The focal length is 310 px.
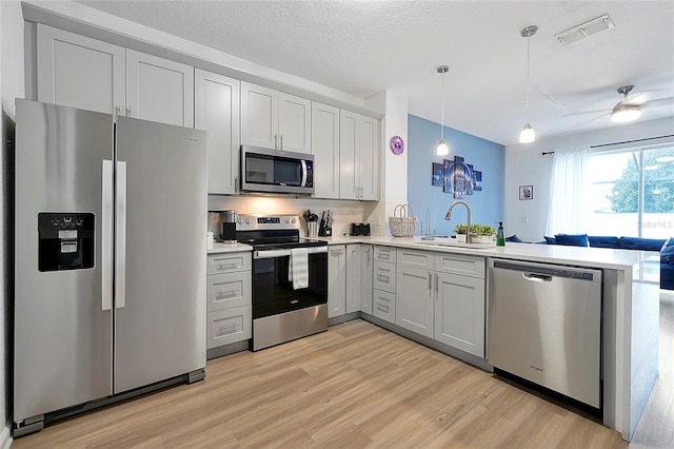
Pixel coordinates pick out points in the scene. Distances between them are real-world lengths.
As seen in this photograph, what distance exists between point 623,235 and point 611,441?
5.24 m

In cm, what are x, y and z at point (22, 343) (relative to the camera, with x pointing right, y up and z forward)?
(-159, -60, 156)

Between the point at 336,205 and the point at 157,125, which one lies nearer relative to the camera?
the point at 157,125

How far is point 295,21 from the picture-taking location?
96.5 inches

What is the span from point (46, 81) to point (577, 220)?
7390 millimetres

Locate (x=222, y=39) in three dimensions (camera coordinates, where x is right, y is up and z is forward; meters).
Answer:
(-1.00, 1.62, 2.71)

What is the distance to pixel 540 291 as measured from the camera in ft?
6.36

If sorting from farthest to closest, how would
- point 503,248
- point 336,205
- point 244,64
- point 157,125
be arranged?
point 336,205
point 244,64
point 503,248
point 157,125

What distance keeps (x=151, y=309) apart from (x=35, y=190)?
0.87 m

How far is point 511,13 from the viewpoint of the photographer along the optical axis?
2.32 metres

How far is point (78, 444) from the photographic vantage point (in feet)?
5.05

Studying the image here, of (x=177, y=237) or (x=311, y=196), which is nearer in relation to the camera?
(x=177, y=237)

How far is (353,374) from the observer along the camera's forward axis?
225 cm

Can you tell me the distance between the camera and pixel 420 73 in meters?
3.35

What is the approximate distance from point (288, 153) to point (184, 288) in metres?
1.63

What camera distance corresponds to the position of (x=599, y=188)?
561 cm

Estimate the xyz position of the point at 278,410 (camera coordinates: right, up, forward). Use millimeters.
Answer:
(-348, -1105, 1838)

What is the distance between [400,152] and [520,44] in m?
1.66

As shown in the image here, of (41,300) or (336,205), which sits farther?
(336,205)

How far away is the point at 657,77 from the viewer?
3.41 meters

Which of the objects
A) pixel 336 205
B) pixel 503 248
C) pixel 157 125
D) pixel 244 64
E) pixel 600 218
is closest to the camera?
pixel 157 125

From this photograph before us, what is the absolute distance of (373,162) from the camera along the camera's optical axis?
3.94 m

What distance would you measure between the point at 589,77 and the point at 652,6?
124cm
